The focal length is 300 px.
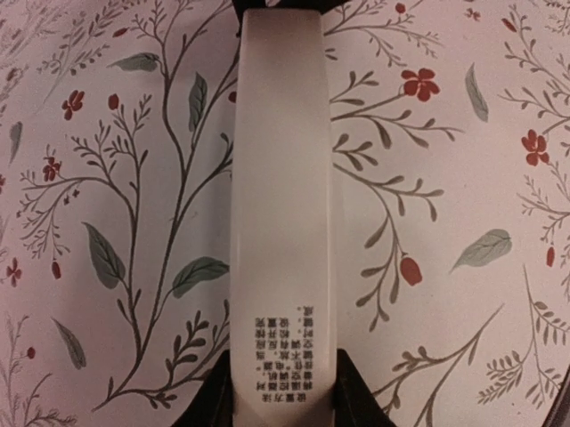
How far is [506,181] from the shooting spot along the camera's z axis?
4.03 inches

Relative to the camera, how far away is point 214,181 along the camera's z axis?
111 mm

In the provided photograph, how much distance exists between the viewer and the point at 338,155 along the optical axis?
0.11 m

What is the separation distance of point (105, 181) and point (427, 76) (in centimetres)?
14.7

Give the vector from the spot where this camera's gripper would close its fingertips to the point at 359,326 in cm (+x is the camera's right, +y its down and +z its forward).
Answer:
(2.6, -1.1, 0.4)

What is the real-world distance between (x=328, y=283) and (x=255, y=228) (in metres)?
0.02

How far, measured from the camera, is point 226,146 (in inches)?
4.48

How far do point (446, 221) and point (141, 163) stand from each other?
12.2 centimetres

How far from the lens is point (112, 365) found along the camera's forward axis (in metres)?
0.10

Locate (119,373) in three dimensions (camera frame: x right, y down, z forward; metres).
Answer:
(-0.066, 0.067, 0.100)

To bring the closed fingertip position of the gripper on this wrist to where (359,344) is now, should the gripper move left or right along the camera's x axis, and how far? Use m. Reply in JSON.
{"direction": "right", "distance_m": 0.026}

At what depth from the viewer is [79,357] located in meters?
0.10

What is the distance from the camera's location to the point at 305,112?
86mm

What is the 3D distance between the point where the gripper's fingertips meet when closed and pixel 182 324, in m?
0.04

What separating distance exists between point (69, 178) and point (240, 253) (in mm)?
100

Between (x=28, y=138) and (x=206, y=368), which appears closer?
(x=206, y=368)

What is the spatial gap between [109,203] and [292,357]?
3.73 inches

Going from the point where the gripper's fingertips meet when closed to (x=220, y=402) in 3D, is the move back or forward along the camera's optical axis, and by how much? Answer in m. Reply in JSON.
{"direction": "back", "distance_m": 0.029}

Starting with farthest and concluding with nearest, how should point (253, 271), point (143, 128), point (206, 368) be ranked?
point (143, 128) → point (206, 368) → point (253, 271)

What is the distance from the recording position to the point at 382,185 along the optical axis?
10.6 centimetres

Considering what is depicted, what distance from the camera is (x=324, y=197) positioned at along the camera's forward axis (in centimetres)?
8.1

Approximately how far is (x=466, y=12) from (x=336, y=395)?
0.609ft

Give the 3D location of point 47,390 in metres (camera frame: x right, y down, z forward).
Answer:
(-0.115, 0.089, 0.099)

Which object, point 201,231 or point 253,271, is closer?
point 253,271

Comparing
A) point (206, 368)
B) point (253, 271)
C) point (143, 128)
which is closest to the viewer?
point (253, 271)

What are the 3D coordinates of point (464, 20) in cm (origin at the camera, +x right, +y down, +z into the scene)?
(9.6, -9.9, 11.9)

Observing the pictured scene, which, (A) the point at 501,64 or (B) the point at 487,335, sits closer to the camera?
(B) the point at 487,335
